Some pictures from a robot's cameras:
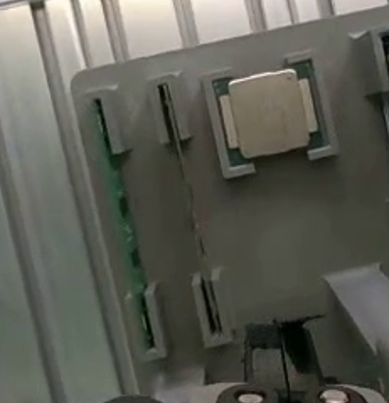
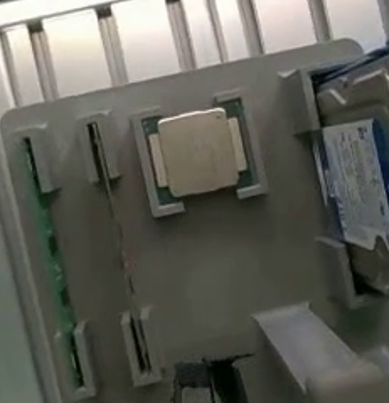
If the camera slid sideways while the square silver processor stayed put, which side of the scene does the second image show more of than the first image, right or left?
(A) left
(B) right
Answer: (B)
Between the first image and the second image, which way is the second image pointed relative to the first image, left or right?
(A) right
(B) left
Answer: (A)
